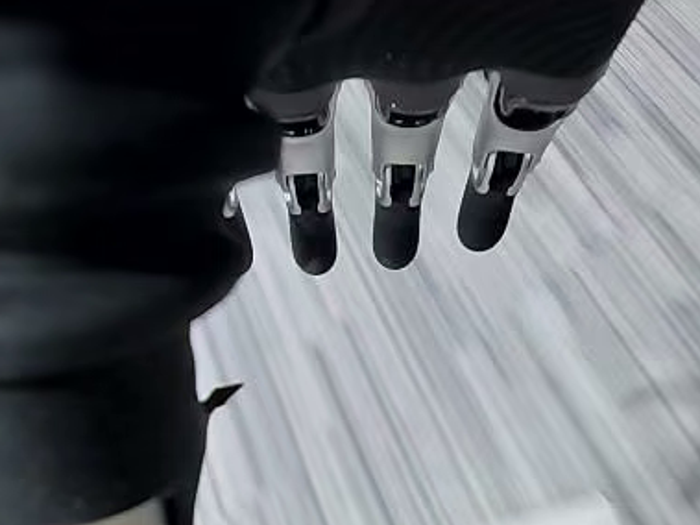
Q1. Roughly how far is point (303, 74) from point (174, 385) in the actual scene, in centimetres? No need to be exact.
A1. In the real scene, point (303, 74) and point (174, 385) are separated by 4cm, point to point.

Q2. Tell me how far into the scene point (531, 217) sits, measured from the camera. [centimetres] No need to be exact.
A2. In this image, the depth of point (531, 217) is roughly 69cm.

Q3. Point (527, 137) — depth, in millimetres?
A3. The camera sees point (527, 137) at a depth of 115mm.

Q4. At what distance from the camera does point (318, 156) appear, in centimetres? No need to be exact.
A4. From the lens, point (318, 156) is about 13cm away.

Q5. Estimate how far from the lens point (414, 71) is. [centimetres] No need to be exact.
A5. The estimated depth of point (414, 71) from the camera is 7cm.

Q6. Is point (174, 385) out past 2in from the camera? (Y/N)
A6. Y

